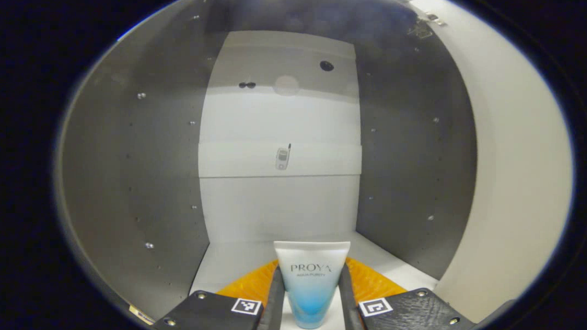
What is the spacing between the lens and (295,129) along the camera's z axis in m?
0.38

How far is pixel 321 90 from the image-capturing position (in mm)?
393

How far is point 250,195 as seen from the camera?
0.36 metres

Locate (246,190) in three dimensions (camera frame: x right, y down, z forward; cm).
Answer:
(-9.8, 5.9, 35.4)

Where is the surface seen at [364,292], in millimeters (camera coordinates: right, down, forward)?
(39, 82, 68)

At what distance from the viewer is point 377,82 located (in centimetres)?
32.7

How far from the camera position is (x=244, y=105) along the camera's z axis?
0.35 metres

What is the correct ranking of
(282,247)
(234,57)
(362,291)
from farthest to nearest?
1. (234,57)
2. (282,247)
3. (362,291)

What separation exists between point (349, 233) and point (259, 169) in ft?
0.94

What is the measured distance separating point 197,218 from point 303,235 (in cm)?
24.6

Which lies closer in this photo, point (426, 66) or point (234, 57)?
point (426, 66)

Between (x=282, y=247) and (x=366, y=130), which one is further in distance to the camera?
(x=366, y=130)

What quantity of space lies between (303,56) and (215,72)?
23.0 cm

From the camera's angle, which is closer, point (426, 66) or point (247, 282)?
point (247, 282)

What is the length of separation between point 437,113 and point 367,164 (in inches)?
8.66

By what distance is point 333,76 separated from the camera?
399 millimetres

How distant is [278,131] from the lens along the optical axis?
1.214 ft

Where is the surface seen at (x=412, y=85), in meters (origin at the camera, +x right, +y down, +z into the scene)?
(0.203, -0.167, 0.224)

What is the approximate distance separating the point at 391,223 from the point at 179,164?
399mm

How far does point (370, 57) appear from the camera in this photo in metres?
0.33

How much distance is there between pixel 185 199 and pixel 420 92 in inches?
17.47

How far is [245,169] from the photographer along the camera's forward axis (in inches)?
13.93

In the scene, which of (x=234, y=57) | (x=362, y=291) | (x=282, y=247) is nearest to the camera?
(x=362, y=291)
